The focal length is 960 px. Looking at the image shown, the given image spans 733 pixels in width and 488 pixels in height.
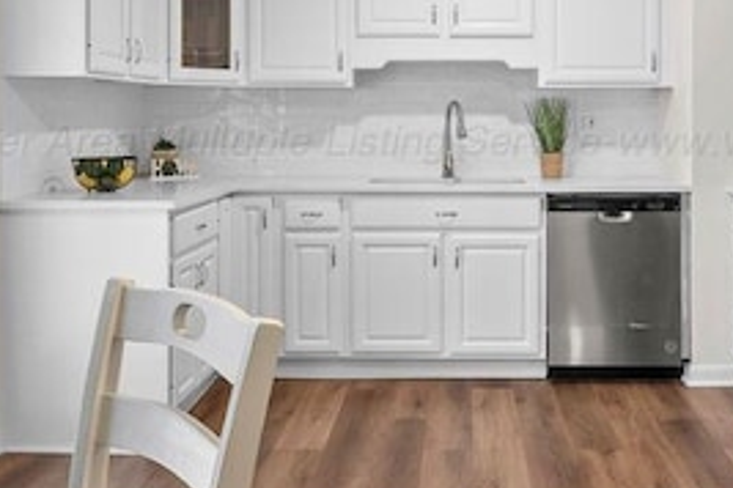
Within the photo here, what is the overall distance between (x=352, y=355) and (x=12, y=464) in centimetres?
156

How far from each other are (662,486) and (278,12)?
2.85 metres

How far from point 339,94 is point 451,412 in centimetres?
188

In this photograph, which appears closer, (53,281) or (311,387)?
(53,281)

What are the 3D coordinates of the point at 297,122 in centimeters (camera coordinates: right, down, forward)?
(-35, -65, 512)

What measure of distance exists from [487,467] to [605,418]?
75 cm

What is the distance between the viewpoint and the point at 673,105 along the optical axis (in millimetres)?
4522

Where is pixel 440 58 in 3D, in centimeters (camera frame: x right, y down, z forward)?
(37, -92, 467)

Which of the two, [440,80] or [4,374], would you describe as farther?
[440,80]

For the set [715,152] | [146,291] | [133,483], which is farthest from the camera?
[715,152]

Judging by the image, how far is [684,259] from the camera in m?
4.31

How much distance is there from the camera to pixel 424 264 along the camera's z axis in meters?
4.50

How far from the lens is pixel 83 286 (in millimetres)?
3603

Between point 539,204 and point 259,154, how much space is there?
1585 millimetres

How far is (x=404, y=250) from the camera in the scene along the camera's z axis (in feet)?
14.8

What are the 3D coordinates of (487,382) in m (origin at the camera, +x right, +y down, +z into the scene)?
(0.57, 0.63, 4.51)

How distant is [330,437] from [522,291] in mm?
1202

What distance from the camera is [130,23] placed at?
4045mm

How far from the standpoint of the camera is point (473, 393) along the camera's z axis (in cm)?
434

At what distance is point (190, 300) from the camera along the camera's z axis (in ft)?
4.34

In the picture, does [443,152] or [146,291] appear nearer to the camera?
[146,291]

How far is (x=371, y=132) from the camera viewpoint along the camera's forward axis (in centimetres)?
508

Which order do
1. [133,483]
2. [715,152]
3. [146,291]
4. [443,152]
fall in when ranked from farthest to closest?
[443,152] > [715,152] > [133,483] > [146,291]
